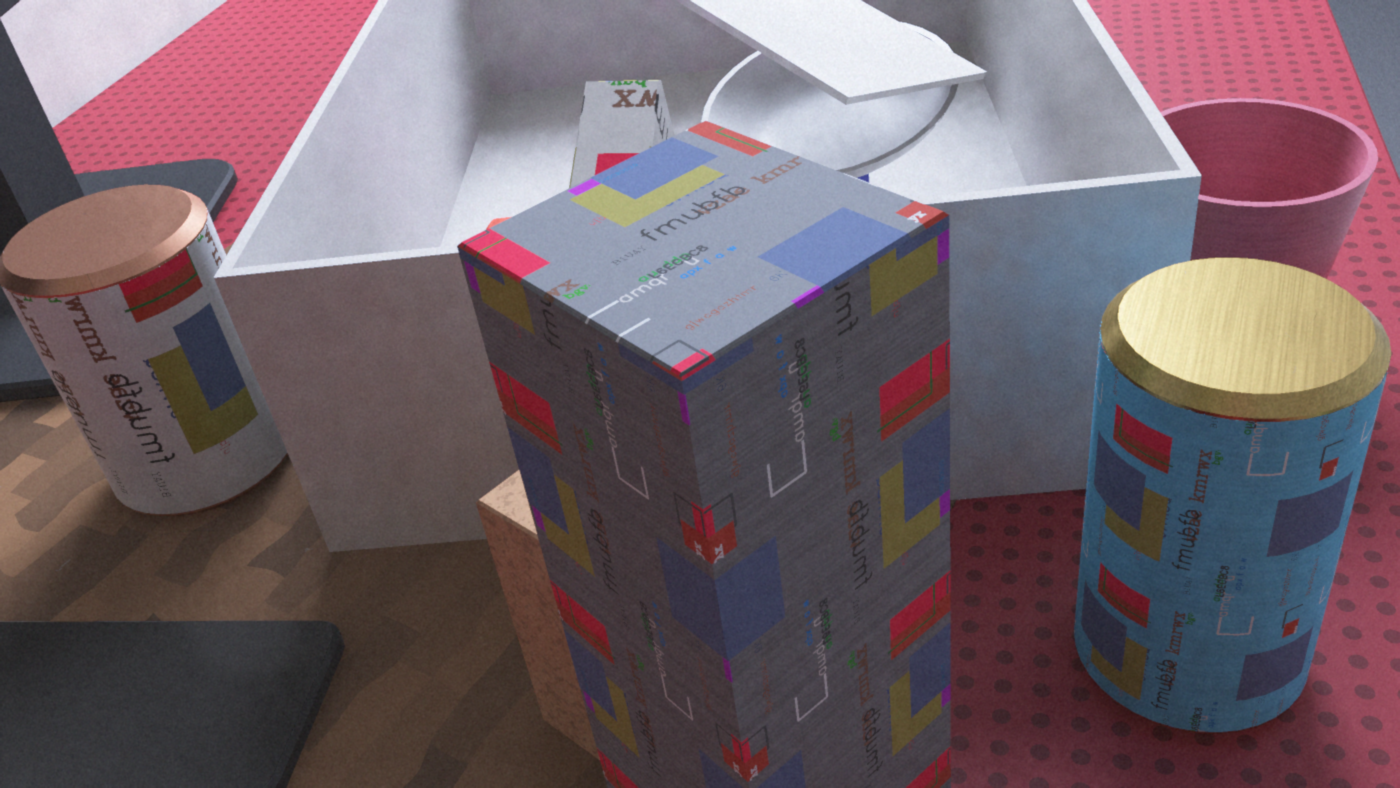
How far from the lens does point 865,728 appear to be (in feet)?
0.92

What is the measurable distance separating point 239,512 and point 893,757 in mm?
297

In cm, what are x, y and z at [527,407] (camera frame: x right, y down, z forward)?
(-3.4, 0.3, 24.9)

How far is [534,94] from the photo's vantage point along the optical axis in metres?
0.77

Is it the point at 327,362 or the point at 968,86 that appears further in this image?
the point at 968,86

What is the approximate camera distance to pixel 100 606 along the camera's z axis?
0.45 meters

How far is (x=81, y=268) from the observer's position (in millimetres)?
426

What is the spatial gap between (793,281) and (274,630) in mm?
281

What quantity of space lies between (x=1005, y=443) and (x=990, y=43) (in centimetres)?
32.0

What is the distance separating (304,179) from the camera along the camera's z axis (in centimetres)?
45.8

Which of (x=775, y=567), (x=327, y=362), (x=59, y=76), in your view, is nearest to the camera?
(x=775, y=567)

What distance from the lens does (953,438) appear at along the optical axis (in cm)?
42.6

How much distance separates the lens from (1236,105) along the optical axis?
0.49m

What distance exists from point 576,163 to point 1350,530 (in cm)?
28.5

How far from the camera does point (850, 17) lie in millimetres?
542

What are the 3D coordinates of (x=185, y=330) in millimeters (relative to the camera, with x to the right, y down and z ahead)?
(-184, -23, 446)

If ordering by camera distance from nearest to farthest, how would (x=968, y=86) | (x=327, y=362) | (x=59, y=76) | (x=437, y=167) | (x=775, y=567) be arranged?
1. (x=775, y=567)
2. (x=327, y=362)
3. (x=437, y=167)
4. (x=968, y=86)
5. (x=59, y=76)

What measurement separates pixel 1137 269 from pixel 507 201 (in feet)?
1.20

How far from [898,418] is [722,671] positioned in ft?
0.19

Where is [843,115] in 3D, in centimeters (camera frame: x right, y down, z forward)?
(6.6, -12.8, 57.3)

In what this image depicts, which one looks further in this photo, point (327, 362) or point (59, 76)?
point (59, 76)

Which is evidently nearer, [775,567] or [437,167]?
[775,567]

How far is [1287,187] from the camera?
1.606ft
